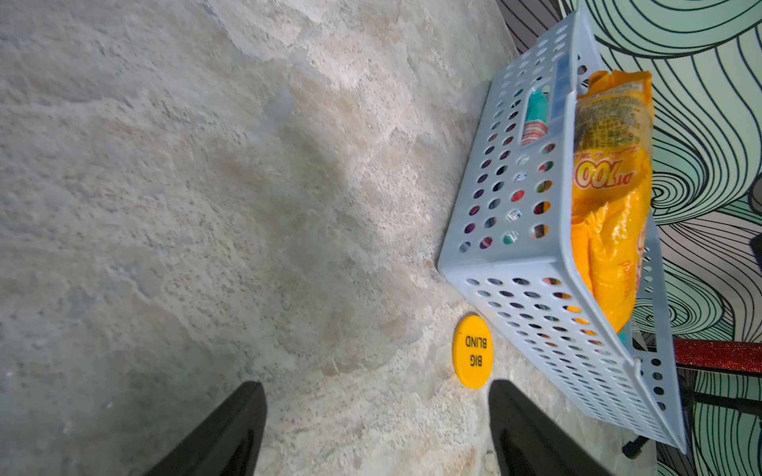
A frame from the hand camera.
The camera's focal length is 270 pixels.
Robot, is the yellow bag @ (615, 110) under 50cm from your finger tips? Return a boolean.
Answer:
true
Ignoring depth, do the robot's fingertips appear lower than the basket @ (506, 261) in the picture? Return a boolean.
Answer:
true
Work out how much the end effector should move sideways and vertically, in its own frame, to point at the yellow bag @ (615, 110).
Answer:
19.9cm to the right, 8.0cm up
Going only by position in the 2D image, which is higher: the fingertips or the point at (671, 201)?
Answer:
the point at (671, 201)
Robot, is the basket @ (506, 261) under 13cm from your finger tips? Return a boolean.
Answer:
true
